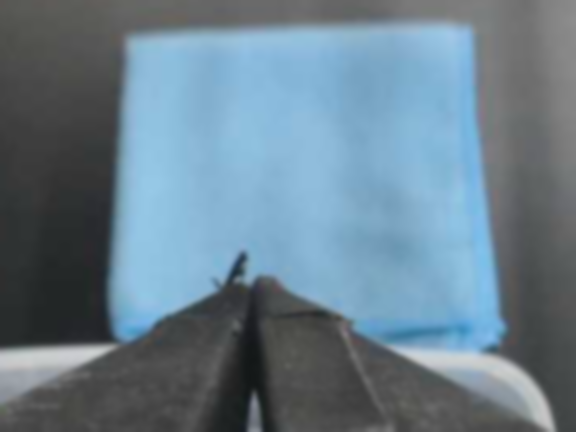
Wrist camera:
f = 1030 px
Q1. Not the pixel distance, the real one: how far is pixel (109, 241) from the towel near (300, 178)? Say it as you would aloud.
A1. nine centimetres

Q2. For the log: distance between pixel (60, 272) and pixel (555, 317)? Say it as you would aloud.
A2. twenty centimetres

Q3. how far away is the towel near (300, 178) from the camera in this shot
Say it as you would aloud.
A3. forty-three centimetres

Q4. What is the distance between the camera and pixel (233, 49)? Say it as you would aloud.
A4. forty-six centimetres

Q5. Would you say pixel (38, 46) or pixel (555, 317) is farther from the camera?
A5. pixel (38, 46)

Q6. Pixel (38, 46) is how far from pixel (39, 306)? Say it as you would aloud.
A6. thirteen centimetres

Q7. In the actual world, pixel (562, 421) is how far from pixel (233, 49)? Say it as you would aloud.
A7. twenty-one centimetres

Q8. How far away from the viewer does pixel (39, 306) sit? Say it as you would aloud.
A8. forty-two centimetres

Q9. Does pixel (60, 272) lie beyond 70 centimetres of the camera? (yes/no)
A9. no

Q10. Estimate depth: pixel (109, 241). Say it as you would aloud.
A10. forty-four centimetres

